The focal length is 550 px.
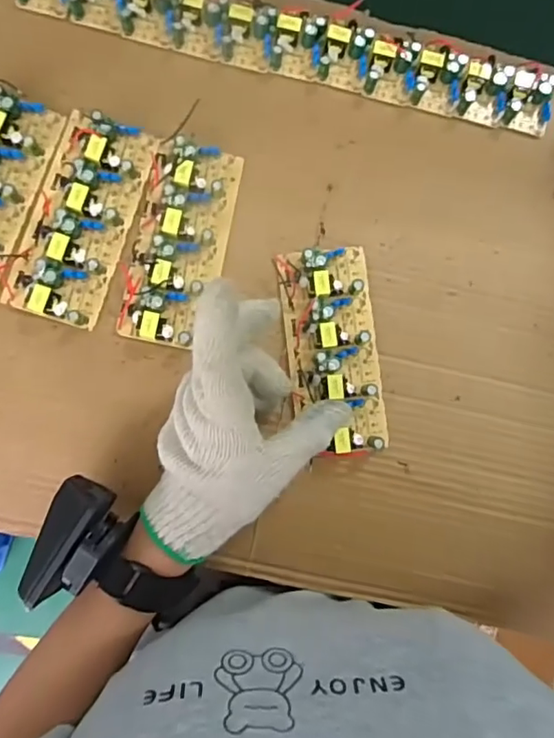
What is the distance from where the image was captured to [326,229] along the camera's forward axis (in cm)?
38.8

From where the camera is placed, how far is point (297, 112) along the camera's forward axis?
15.47 inches

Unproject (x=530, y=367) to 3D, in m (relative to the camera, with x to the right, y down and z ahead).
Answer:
(0.180, -0.001, 0.392)

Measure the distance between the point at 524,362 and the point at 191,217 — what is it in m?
0.253

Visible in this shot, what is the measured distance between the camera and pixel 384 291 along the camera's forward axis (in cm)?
38.8

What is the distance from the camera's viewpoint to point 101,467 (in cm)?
35.8

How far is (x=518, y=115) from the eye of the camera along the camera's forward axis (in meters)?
0.408

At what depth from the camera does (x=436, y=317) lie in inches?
15.30

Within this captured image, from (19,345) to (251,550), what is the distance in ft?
0.666

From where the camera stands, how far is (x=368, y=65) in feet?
1.305

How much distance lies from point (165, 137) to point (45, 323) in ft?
0.492

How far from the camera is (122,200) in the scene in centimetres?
36.9

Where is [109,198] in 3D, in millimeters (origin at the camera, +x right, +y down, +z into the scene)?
(-111, -113, 366)

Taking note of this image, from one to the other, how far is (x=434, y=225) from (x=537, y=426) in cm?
15.9

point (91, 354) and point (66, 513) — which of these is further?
point (91, 354)

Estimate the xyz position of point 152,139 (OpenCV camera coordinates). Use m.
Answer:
(-0.085, -0.156, 0.376)

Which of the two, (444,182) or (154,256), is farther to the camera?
(444,182)

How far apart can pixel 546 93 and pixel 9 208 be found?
0.384 meters

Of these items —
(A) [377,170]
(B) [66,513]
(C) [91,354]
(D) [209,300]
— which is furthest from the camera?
(A) [377,170]

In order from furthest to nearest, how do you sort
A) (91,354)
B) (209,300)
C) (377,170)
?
1. (377,170)
2. (91,354)
3. (209,300)

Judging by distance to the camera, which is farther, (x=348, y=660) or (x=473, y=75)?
(x=473, y=75)

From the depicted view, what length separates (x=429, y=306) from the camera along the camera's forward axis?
1.275 ft

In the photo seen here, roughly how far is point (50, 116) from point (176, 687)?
14.00 inches
